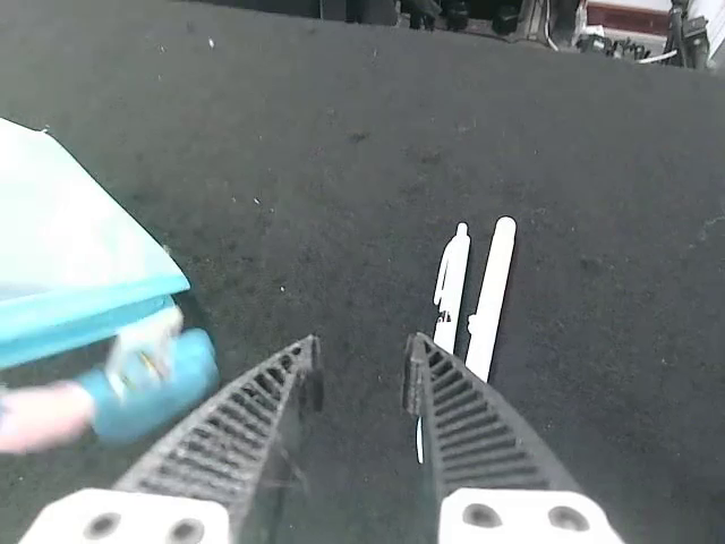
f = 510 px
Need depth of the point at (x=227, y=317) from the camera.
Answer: about 292 mm
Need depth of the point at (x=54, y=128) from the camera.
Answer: about 374 mm
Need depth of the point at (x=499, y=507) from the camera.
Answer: about 76 mm
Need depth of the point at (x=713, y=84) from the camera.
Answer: about 352 mm
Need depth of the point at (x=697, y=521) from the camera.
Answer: about 232 mm
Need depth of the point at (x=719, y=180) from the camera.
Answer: about 315 mm
